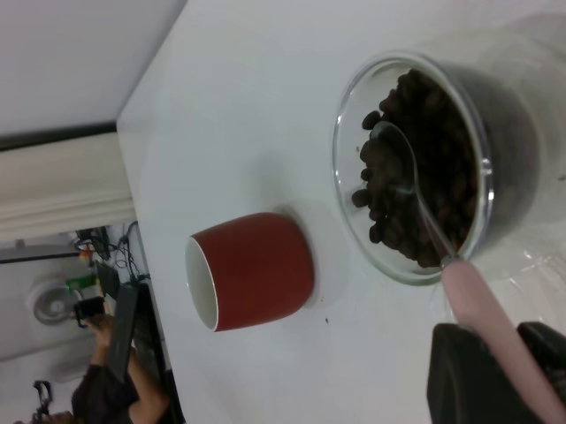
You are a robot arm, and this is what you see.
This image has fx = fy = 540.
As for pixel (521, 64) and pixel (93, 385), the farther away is pixel (93, 385).
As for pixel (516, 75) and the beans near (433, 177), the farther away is pixel (516, 75).
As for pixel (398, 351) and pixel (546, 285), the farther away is pixel (398, 351).
